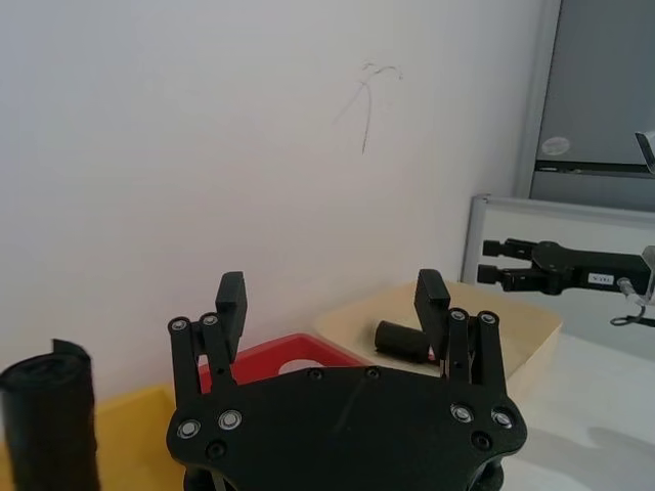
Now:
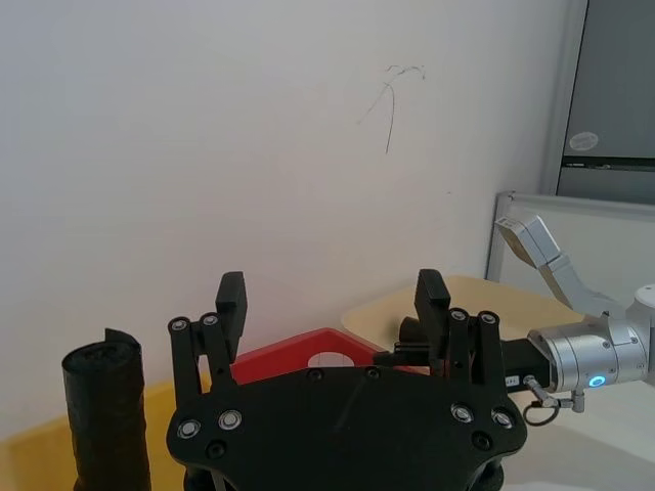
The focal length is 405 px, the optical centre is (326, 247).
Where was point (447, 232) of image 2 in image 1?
[423, 235]
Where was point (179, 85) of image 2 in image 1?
[141, 74]
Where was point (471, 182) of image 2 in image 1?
[447, 185]
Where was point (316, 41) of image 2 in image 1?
[291, 34]
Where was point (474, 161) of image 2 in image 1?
[450, 163]
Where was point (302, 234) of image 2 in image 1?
[275, 236]
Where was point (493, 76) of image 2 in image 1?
[469, 78]
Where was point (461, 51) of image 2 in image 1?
[437, 52]
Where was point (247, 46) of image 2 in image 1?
[216, 36]
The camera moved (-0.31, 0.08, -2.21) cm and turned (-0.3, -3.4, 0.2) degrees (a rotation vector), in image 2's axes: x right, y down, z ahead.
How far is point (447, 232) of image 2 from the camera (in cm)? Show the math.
Match in image 1: (423, 235)
Lens distortion: small
Corrected for the turn = (423, 235) rotated by (0.3, 3.4, -0.2) degrees = (449, 232)
Disparity in x = 449 - 447 = 2 px, too small to triangulate
Estimated depth ≈ 87.7 cm
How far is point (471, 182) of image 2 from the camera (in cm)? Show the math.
Match in image 1: (447, 185)
Lens distortion: small
Corrected for the turn = (447, 185) rotated by (0.3, 3.4, -0.2) degrees = (474, 181)
Disparity in x = 474 - 471 = 3 px, too small to triangulate
Estimated depth ≈ 90.7 cm
